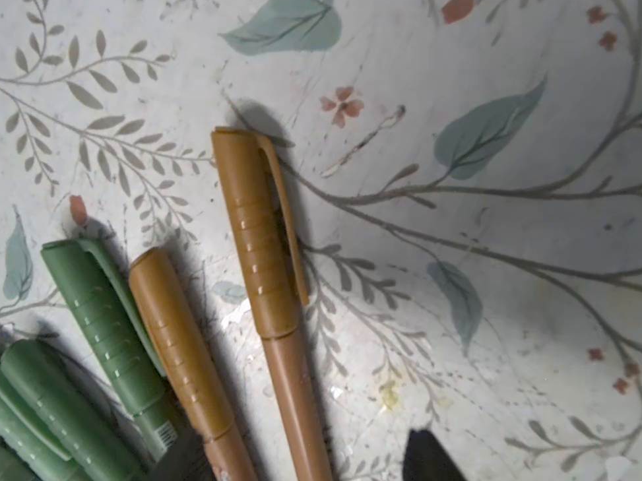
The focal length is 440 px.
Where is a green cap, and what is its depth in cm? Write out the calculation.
Position in the image: (92, 284)
Edges: (67, 240), (156, 401)
Apparent size = √((156 - 67)² + (401 - 240)²) = 184 px
Physical size ≈ 5.6 cm
Depth = focal length · physical size / apparent size = 440 · 5.6 / 184 = 13.4 cm
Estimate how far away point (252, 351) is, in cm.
14.5
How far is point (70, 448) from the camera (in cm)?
15.0
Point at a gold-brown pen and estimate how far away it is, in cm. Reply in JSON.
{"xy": [246, 158], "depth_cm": 12.1}
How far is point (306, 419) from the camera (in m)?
0.13
